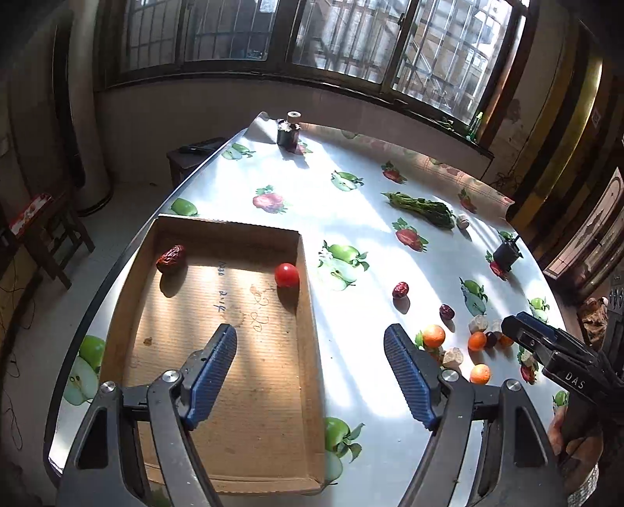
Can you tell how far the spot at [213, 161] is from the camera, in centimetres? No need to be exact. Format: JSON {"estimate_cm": 43}
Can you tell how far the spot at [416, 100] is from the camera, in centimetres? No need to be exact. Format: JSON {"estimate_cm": 102}
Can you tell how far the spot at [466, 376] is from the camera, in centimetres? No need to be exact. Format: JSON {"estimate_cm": 26}
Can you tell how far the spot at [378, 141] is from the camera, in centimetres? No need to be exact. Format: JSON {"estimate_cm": 60}
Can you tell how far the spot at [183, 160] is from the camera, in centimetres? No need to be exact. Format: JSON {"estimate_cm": 96}
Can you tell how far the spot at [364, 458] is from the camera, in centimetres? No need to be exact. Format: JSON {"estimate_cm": 18}
